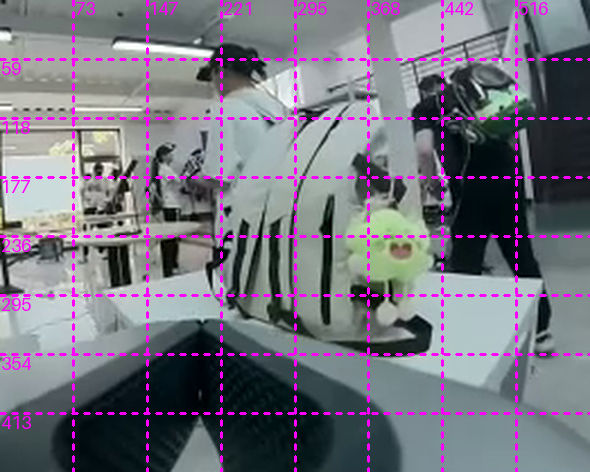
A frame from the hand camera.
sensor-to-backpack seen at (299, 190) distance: 0.561m
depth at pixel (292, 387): 0.072m
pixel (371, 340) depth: 0.497m
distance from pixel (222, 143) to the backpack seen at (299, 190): 0.741m
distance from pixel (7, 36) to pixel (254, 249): 3.042m
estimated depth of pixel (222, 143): 1.199m
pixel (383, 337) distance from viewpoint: 0.498m
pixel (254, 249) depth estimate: 0.601m
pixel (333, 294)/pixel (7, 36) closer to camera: pixel (333, 294)
